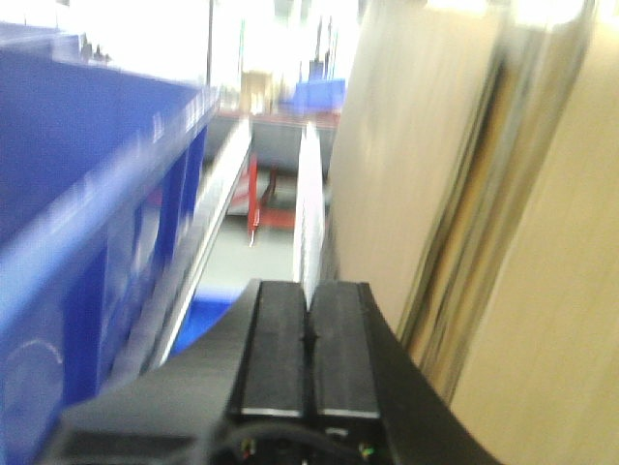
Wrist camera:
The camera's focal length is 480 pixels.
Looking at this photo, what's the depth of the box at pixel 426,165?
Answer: 22.5 centimeters
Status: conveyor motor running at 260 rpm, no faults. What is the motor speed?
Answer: The motor is running at 260 rpm.
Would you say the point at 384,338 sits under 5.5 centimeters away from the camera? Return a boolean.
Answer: False
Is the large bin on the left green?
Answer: No, it's blue.
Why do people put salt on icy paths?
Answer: Salt lowers the freezing point of water, which helps the ice melt.
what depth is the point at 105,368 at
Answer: 31.4 centimeters
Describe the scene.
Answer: A black gripper points forward between a large blue plastic container on the left and tall tan panels on the right. Silvery rails run into the distance, where something red stands on a pale floor. The background is bright and blurry.
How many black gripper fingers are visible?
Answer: There are two black gripper fingers at the bottom.
